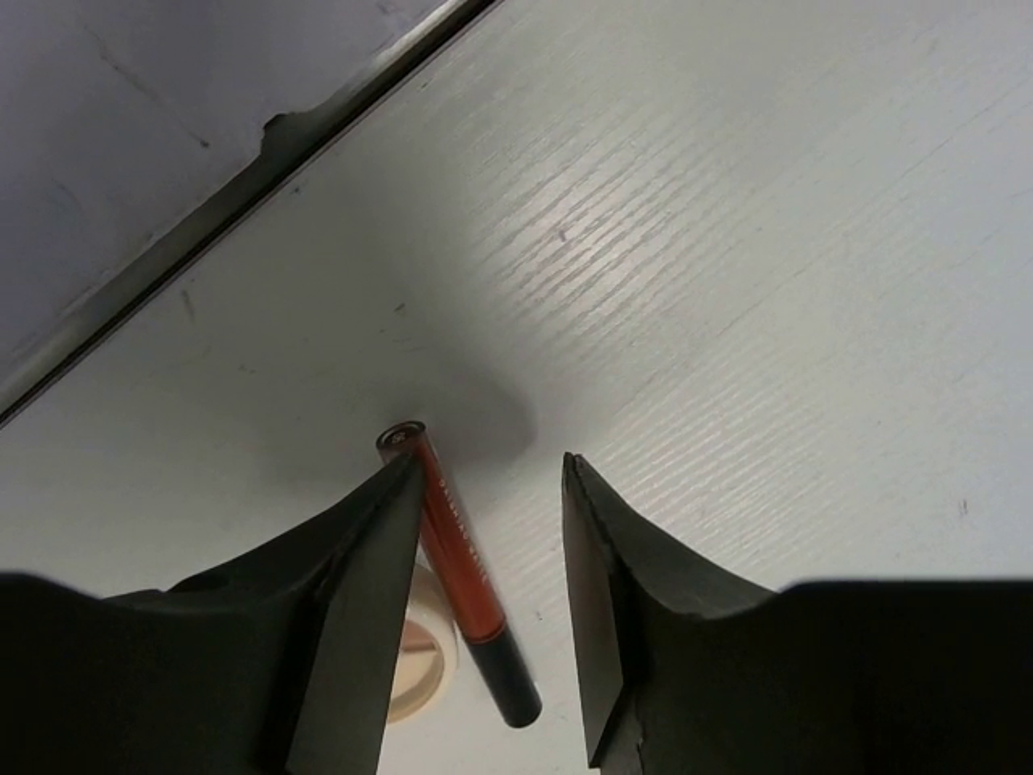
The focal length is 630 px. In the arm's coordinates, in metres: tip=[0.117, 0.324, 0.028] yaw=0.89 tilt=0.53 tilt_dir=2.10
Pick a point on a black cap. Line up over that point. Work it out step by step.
Black cap: pixel (507, 680)
Spot straight below the gripper: (480, 437)
Offset right in the picture ≈ 0.007 m
Offset up in the picture ≈ -0.080 m
Picture right, in the arm's axes = (cos(yaw), sin(yaw)) = (cos(0.89), sin(0.89)) = (0.629, 0.777)
Picture up, in the arm's axes = (-sin(yaw), cos(yaw)) = (-0.777, 0.629)
Move = offset right × picture right + offset up × picture up = 0.007 × (0.629, 0.777) + (-0.080) × (-0.777, 0.629) = (0.067, -0.045) m
Goal = tip + move = (0.117, 0.324) + (0.067, -0.045) = (0.184, 0.279) m
Length of the move = √(0.067² + (-0.045)²) = 0.081 m
Lined up before moving (within 0.02 m)? 0.081 ≥ 0.02, so no
